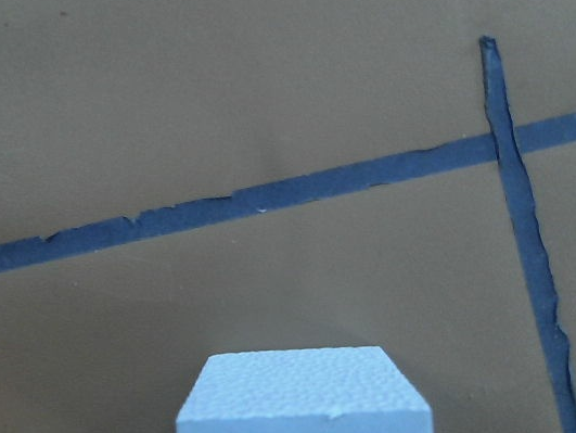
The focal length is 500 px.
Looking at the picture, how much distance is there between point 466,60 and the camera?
0.18 m

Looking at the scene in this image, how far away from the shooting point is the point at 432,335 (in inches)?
7.02

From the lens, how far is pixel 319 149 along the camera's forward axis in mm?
178

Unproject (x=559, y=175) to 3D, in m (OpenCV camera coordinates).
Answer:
(0.094, -0.014, 0.179)

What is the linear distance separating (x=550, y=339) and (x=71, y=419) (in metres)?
0.17

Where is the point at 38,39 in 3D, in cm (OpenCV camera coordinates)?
(-9.0, -6.4, 17.7)

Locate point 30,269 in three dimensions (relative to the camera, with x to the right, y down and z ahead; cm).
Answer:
(-9.2, 1.9, 17.7)

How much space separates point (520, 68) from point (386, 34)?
0.05 meters

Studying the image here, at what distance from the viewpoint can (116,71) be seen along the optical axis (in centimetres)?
17.7

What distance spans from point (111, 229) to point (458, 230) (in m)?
0.12

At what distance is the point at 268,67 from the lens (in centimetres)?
17.8

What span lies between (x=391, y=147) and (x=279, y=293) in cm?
6.5

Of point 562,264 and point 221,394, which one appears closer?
point 221,394

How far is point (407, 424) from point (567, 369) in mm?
93

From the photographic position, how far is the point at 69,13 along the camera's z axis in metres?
0.18

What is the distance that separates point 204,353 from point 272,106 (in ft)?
0.30

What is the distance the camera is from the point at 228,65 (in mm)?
178

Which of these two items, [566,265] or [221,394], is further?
[566,265]

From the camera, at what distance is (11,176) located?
17.7 centimetres

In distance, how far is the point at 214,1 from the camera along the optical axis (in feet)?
0.58
